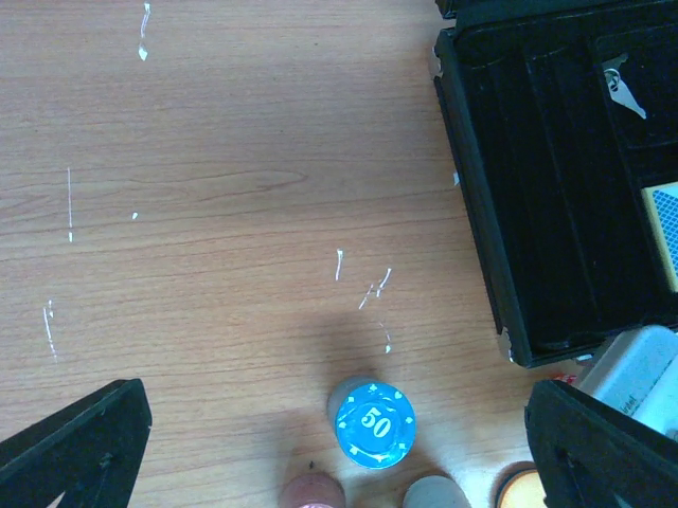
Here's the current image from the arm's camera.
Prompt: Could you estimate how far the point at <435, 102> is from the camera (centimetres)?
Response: 27.4cm.

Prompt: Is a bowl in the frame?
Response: No.

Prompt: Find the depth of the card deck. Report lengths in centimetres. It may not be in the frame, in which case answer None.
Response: 24.6cm.

